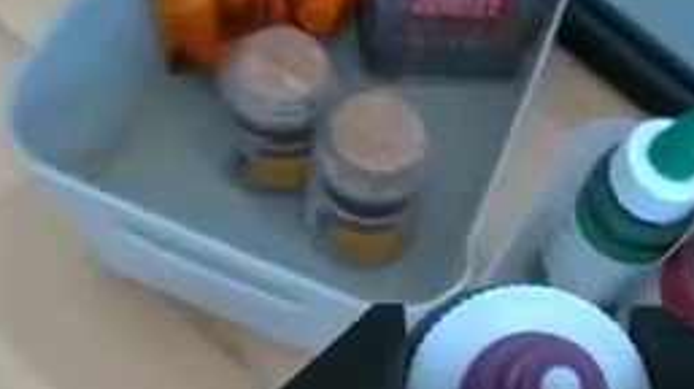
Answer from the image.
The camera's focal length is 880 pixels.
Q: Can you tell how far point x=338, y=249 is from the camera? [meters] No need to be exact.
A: 0.31 meters or so.
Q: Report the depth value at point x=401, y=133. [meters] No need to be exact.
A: Roughly 0.28 meters.
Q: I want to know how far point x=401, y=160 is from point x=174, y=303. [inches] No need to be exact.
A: It's about 4 inches.
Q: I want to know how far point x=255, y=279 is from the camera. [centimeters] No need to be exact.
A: Point x=255, y=279 sits about 25 centimeters away.
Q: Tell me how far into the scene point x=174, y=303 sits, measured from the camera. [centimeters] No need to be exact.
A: 31 centimeters.
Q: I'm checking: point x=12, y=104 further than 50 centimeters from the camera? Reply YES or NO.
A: NO.
